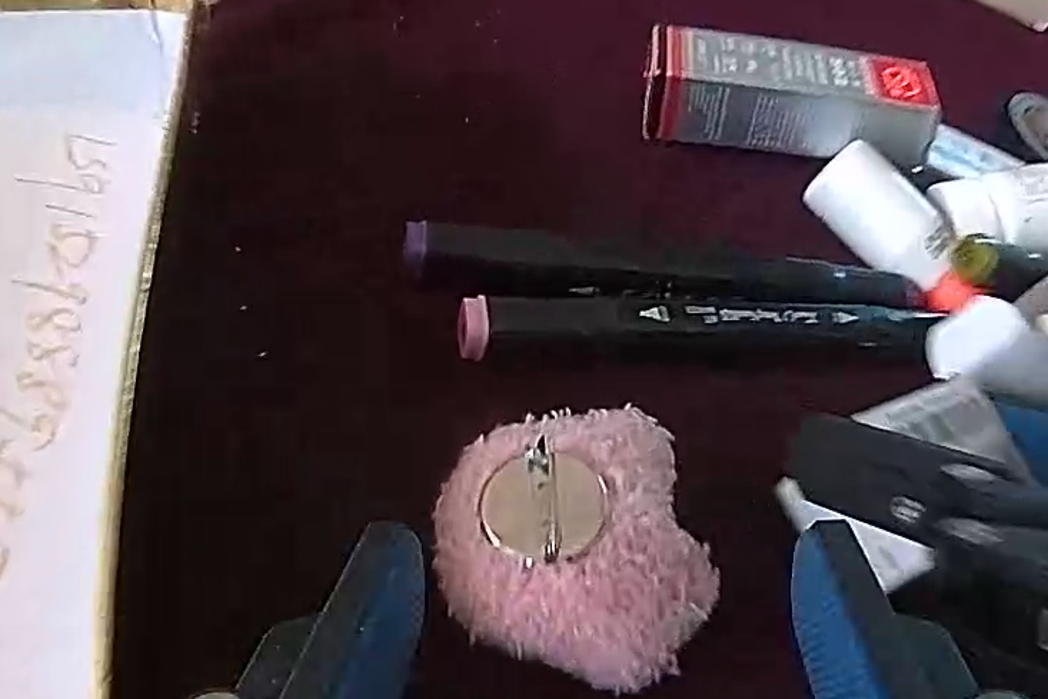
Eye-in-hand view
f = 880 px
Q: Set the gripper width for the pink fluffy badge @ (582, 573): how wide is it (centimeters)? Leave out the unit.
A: 4.6
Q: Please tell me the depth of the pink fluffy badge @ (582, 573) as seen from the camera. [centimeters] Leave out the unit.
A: 15.1
